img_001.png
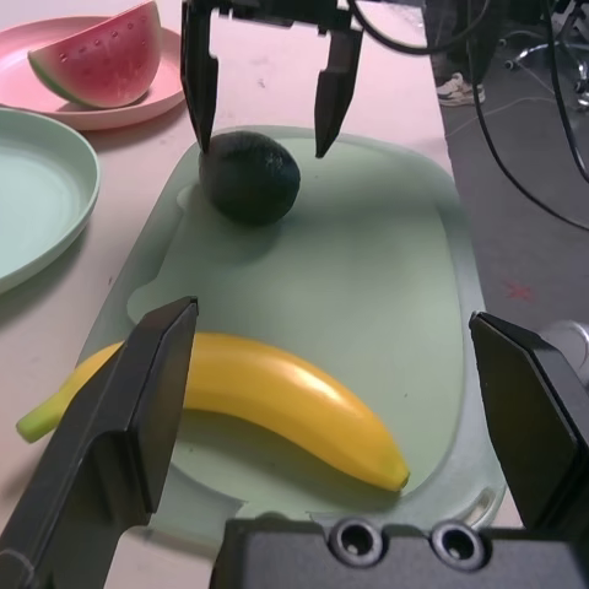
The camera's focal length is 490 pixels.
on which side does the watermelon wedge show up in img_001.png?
Left

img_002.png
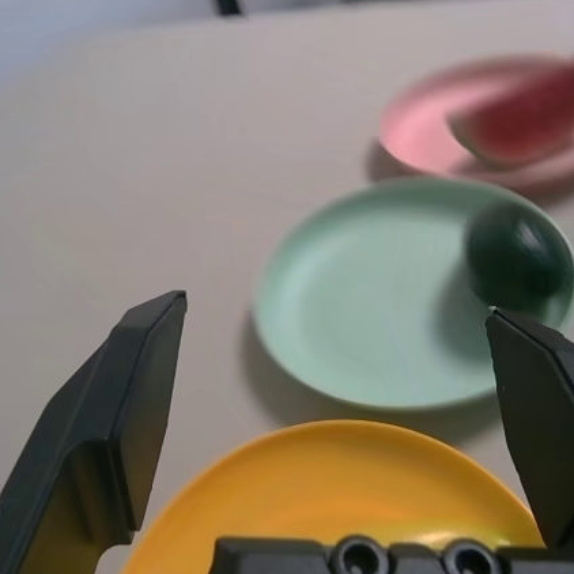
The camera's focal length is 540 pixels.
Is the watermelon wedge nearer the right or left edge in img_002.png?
Right

